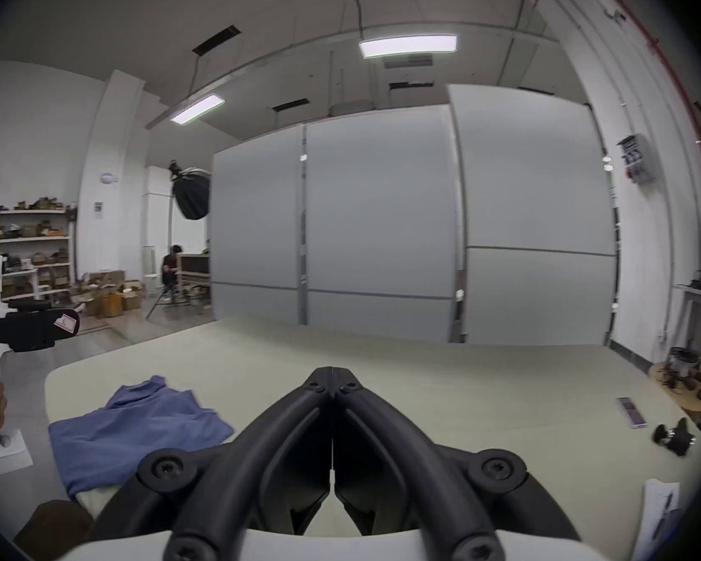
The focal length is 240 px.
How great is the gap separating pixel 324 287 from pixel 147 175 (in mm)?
6105

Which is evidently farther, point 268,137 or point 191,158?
point 191,158

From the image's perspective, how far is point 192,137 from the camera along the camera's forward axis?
5606 millimetres

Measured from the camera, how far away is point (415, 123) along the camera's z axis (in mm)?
1284

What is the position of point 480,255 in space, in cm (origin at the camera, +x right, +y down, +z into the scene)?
(75.4, -13.9, 126.3)

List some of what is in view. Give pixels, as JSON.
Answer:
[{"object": "crumpled blue cotton short-sleeved shirt", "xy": [138, 428]}]

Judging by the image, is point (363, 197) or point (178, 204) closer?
point (363, 197)

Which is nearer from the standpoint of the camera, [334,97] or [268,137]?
[268,137]

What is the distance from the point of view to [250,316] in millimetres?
1326

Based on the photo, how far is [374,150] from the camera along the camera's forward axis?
1385 mm

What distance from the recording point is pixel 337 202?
1.50 meters

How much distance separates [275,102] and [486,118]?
703.8 centimetres

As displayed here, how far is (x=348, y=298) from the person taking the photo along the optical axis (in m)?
1.54

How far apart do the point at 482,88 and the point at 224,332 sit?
2138mm

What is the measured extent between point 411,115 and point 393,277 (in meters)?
1.06

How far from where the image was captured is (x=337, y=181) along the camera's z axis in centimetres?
148.0

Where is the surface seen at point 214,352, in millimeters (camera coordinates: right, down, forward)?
(-516, 281, 793)

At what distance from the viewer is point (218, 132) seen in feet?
21.84
